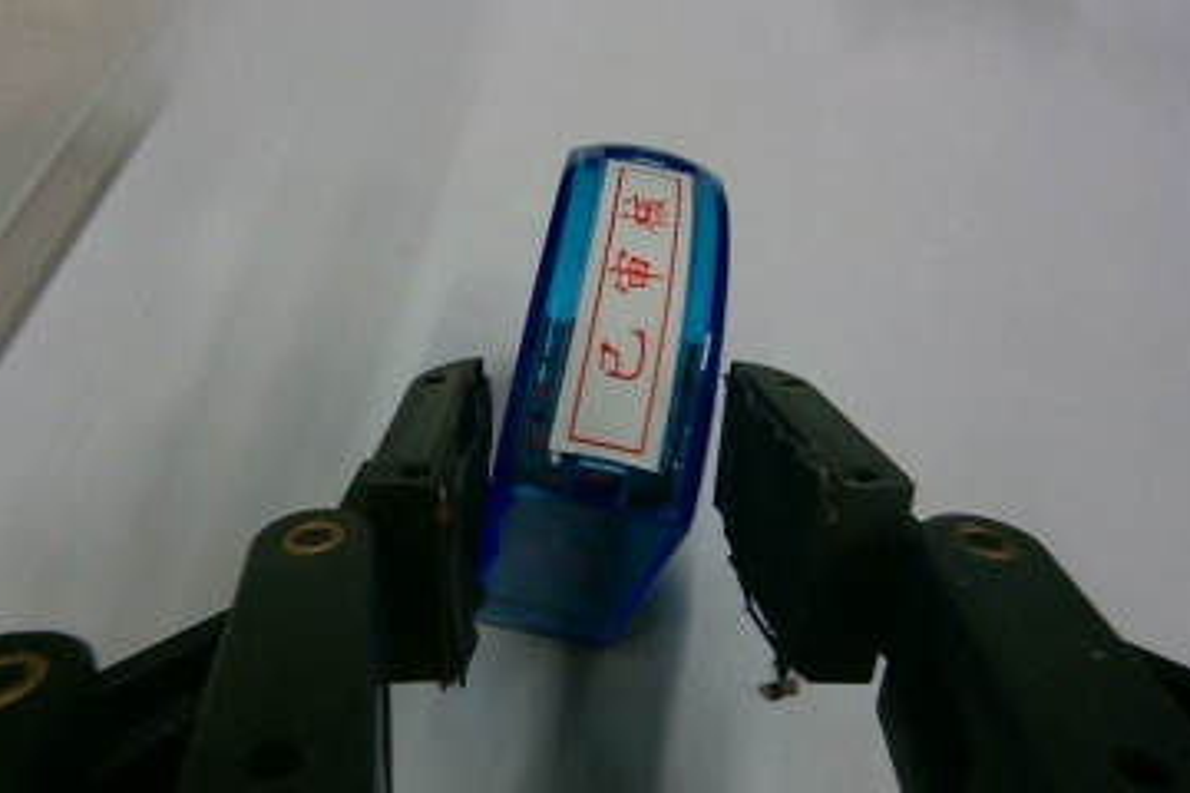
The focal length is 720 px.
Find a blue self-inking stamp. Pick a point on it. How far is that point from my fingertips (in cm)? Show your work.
Where the fingertips would meet: at (600, 444), depth ≈ 11.4 cm
Blue self-inking stamp: at (603, 437), depth ≈ 6.5 cm
Ahead = object depth − fingertip depth = 6.5 − 11.4 = -4.9 cm
Right of the fingertips ≈ -0.4 cm
Down from the fingertips ≈ -0.4 cm
Total distance = √(ahead² + right² + down²) = √((-4.9)² + (-0.4)² + (-0.4)²) = 4.9 cm
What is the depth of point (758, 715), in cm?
10.8
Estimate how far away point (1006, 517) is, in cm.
12.9
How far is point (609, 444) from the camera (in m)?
0.065
